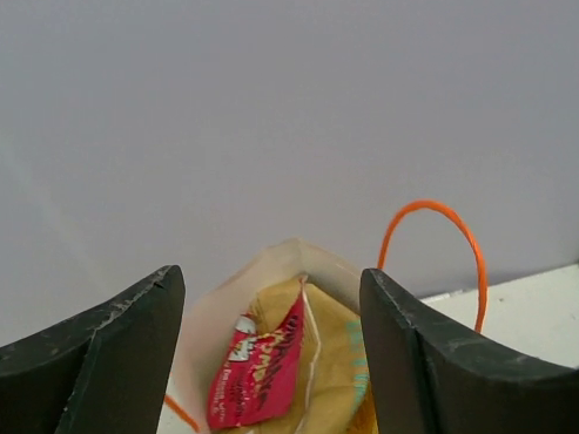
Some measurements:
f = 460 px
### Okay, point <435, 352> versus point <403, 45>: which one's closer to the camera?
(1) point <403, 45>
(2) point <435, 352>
2

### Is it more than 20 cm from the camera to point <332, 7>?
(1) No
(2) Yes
2

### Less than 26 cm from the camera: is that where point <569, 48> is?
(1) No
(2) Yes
1

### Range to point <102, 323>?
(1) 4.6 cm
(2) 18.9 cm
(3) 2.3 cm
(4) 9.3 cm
4

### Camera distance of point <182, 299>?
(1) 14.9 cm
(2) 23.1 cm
1

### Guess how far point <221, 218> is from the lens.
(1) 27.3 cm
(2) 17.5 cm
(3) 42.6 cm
3

